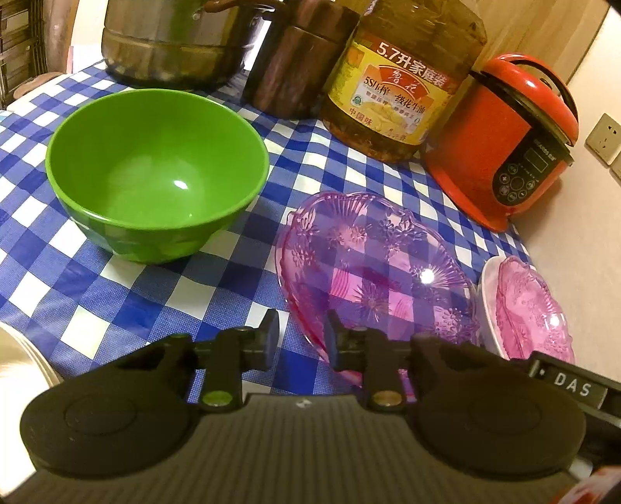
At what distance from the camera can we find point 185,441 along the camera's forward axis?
45mm

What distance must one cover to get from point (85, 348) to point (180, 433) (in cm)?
14.0

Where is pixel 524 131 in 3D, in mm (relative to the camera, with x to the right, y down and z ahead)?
(301, -154, 285)

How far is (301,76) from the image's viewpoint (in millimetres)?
361

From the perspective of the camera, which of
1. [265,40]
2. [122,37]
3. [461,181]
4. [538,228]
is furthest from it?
[538,228]

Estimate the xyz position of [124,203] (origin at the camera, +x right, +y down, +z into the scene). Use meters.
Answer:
(-0.139, -0.033, 0.193)

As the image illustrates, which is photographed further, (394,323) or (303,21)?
(303,21)

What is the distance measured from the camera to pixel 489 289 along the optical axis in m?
0.243

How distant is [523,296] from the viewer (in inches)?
11.76

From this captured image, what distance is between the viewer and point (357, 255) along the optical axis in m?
0.263

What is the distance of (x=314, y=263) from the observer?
0.782 feet

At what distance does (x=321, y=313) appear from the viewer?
207 mm

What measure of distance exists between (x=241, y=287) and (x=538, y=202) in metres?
0.593

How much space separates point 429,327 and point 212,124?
0.840 ft

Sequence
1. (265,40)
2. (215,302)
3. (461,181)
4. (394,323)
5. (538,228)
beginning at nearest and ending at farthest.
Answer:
(215,302), (394,323), (265,40), (461,181), (538,228)

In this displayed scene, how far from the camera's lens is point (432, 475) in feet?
0.117

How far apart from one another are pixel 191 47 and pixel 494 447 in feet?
1.438

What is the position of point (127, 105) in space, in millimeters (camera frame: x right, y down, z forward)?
(-138, -109, 177)

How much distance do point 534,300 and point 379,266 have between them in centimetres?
25.3

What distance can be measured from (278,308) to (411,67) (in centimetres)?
31.2

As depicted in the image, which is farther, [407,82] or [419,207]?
[419,207]

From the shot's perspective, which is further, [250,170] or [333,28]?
[333,28]

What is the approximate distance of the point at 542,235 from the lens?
1.381 ft
